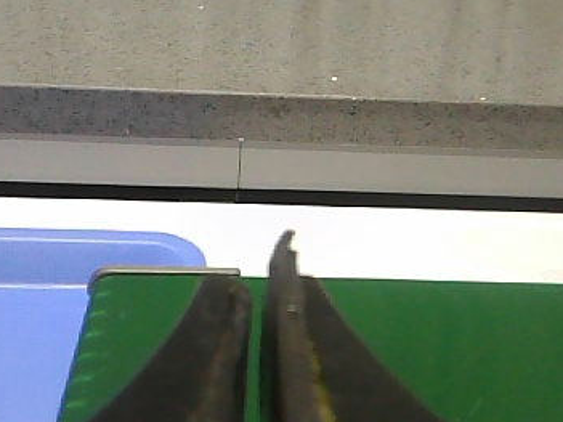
depth at the surface at x=350, y=52	65 cm
lens-to-surface at x=355, y=350 distance	9 cm
depth at the surface at x=429, y=385	37 cm
the surface at x=382, y=276 depth (from camera)	55 cm
depth reading for the surface at x=396, y=398	8 cm
measured depth of the surface at x=149, y=92	56 cm
the surface at x=350, y=82 z distance from camera	59 cm
